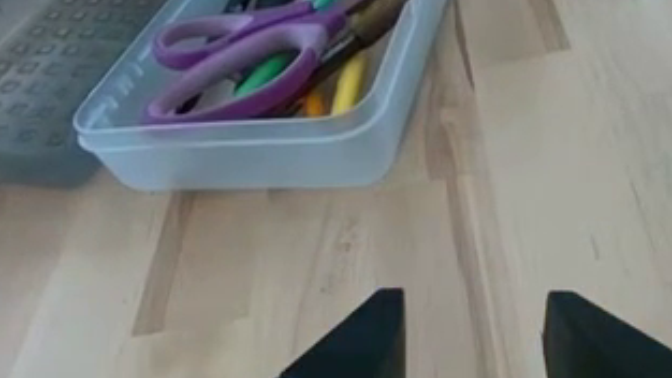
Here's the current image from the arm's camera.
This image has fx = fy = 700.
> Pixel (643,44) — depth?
approximately 26.5 cm
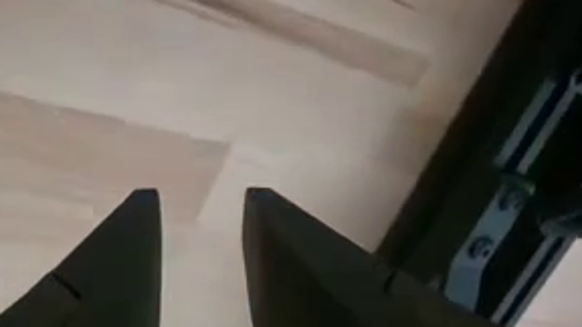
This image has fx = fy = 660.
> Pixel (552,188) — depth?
approximately 25.7 cm
